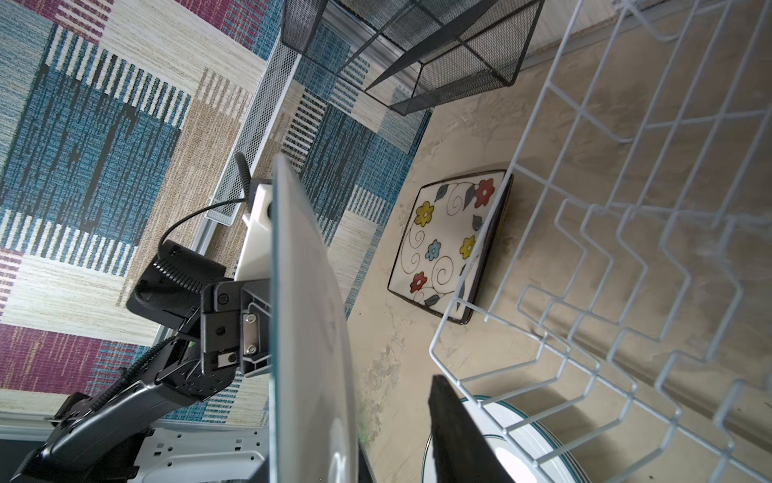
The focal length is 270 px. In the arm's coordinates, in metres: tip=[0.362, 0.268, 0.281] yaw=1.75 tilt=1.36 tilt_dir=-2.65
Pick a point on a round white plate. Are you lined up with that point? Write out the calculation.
Round white plate: pixel (532, 436)
Going straight down, the gripper lands at: (658, 444)
Offset right in the image ≈ -0.087 m
Offset up in the image ≈ 0.013 m
Image right, in the arm's axes = (cos(yaw), sin(yaw)) = (cos(1.75), sin(1.75)) = (-0.178, 0.984)
Image up, in the arm's axes = (-sin(yaw), cos(yaw)) = (-0.984, -0.178)
Move = offset right · image right + offset up · image up = -0.087 · (-0.178, 0.984) + 0.013 · (-0.984, -0.178) = (0.003, -0.088) m
Target = tip + move = (0.362, 0.268) + (0.003, -0.088) = (0.365, 0.180) m
Length of the move = √(0.003² + (-0.088)²) = 0.088 m
Lined up (within 0.02 m)? 0.088 ≥ 0.02, so no
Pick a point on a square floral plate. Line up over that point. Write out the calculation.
Square floral plate: pixel (451, 207)
Going straight down, the gripper lands at: (658, 444)
Offset right in the image ≈ -0.103 m
Offset up in the image ≈ 0.320 m
Image right, in the arm's axes = (cos(yaw), sin(yaw)) = (cos(1.75), sin(1.75)) = (-0.178, 0.984)
Image up, in the arm's axes = (-sin(yaw), cos(yaw)) = (-0.984, -0.178)
Move = offset right · image right + offset up · image up = -0.103 · (-0.178, 0.984) + 0.320 · (-0.984, -0.178) = (-0.297, -0.158) m
Target = tip + move = (0.362, 0.268) + (-0.297, -0.158) = (0.065, 0.110) m
Length of the move = √((-0.297)² + (-0.158)²) = 0.336 m
Lined up before the move (within 0.02 m)? 0.336 ≥ 0.02, so no
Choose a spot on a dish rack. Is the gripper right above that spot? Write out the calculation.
Dish rack: pixel (631, 208)
Going straight down, the gripper lands at: (658, 444)
Offset right in the image ≈ 0.079 m (measured in the arm's xy plane; from this camera angle, the point appears left of the landing spot)
Offset up in the image ≈ 0.170 m
Image right, in the arm's axes = (cos(yaw), sin(yaw)) = (cos(1.75), sin(1.75)) = (-0.178, 0.984)
Image up, in the arm's axes = (-sin(yaw), cos(yaw)) = (-0.984, -0.178)
Move = offset right · image right + offset up · image up = 0.079 · (-0.178, 0.984) + 0.170 · (-0.984, -0.178) = (-0.181, 0.047) m
Target = tip + move = (0.362, 0.268) + (-0.181, 0.047) = (0.181, 0.315) m
Length of the move = √((-0.181)² + 0.047²) = 0.187 m
Lined up (within 0.02 m)? 0.187 ≥ 0.02, so no
